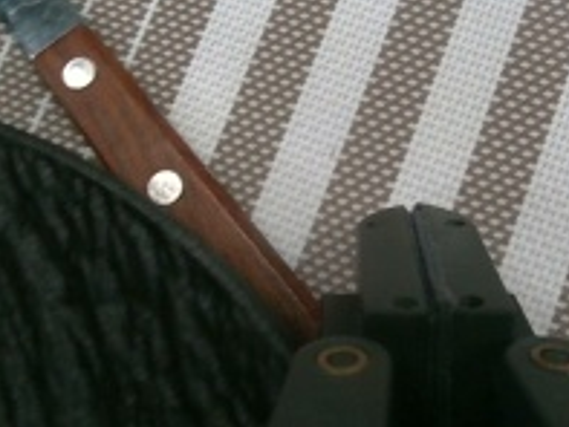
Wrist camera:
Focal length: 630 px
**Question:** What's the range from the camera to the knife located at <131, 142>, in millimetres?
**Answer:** Around 113 millimetres.

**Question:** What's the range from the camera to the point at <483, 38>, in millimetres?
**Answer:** Around 114 millimetres.

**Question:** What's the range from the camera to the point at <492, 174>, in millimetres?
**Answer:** Around 109 millimetres.

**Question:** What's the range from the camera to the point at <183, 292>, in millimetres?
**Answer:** Around 94 millimetres.

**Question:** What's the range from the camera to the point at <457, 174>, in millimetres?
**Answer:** Around 110 millimetres.

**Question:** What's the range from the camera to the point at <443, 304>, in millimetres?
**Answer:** Around 73 millimetres.

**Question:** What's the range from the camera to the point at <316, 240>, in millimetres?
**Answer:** Around 113 millimetres.

